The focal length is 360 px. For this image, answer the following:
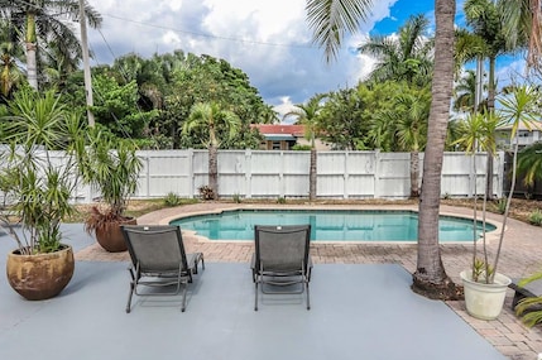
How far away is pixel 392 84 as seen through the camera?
16574 millimetres

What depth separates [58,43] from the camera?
772 inches

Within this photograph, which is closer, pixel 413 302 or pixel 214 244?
pixel 413 302

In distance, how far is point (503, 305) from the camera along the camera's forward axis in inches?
172

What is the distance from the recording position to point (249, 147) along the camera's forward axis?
65.1 feet

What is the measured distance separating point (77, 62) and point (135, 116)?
4.53 meters

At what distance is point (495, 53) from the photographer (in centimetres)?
1342

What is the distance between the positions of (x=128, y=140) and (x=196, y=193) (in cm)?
755

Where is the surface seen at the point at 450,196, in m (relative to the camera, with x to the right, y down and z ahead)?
(7.82, 0.74, 15.46)

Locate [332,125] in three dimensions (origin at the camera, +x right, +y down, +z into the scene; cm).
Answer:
(294, -252, 1712)

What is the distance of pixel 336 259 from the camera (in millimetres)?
6350

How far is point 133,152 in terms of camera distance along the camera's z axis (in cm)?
735

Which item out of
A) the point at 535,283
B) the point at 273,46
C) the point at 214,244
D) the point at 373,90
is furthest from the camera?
the point at 273,46

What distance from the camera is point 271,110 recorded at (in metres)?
36.4

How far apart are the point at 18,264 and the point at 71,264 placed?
1.87ft

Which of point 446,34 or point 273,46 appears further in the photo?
point 273,46

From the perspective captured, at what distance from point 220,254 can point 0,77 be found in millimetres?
23022

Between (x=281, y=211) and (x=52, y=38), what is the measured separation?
15535 millimetres

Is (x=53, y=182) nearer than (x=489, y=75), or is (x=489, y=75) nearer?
(x=53, y=182)

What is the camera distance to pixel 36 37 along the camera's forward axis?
1796 cm

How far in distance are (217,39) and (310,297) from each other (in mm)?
20924

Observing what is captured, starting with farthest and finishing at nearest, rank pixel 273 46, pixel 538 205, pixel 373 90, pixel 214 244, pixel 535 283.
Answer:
pixel 273 46 > pixel 373 90 > pixel 538 205 > pixel 214 244 > pixel 535 283

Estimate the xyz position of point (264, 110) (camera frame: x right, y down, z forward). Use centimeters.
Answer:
(-56, -664, 3544)
